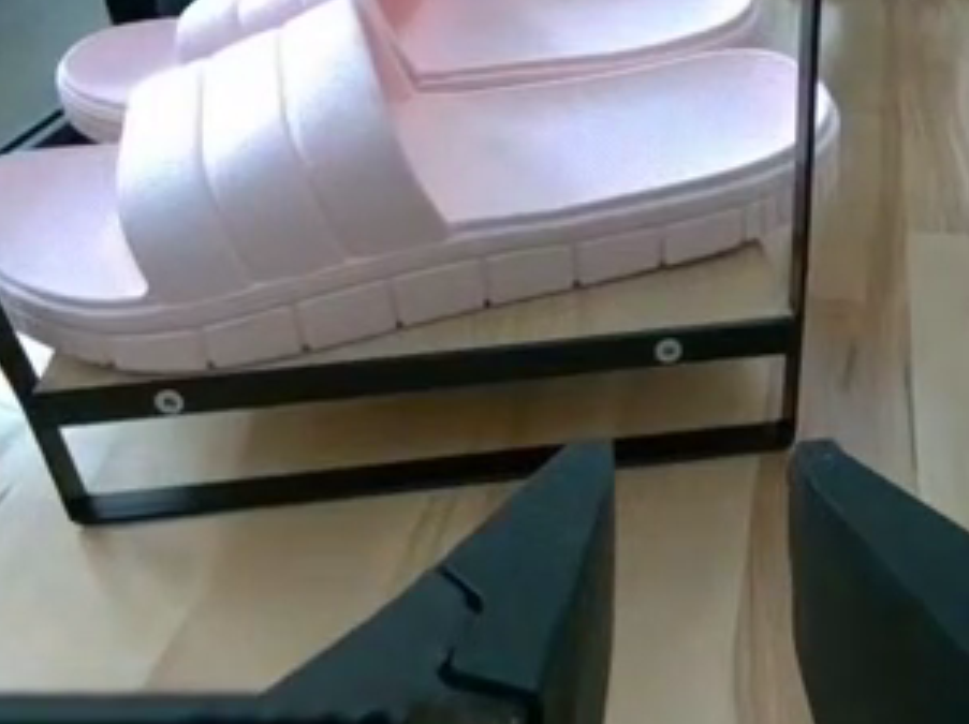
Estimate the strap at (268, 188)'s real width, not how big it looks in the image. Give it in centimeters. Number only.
6.8
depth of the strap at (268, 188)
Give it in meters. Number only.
0.244
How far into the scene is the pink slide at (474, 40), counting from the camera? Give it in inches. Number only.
14.5
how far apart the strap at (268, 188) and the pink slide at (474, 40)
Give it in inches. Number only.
5.7
